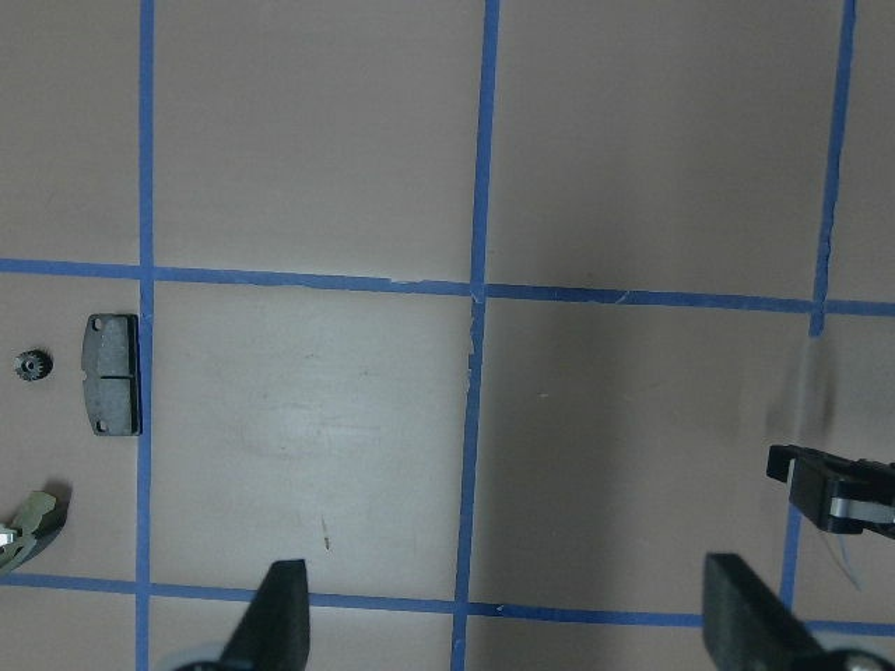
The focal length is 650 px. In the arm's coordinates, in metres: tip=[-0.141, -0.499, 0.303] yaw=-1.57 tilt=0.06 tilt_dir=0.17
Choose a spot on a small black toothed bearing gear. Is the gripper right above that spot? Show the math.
Small black toothed bearing gear: at (32, 364)
Where the gripper would land: (476, 394)
Offset right in the image: about -0.322 m
Offset up in the image: about 0.031 m
Image right, in the arm's axes = (cos(yaw), sin(yaw)) = (cos(-1.57), sin(-1.57)) = (0.001, -1.000)
Image up, in the arm's axes = (-sin(yaw), cos(yaw)) = (1.000, 0.001)
Move = offset right * image right + offset up * image up = -0.322 * (0.001, -1.000) + 0.031 * (1.000, 0.001) = (0.031, 0.322) m
Target = tip + move = (-0.141, -0.499) + (0.031, 0.322) = (-0.110, -0.177) m
Length of the move = sqrt(0.031^2 + 0.322^2) = 0.323 m
Lined up (within 0.02 m)? 0.323 >= 0.02, so no
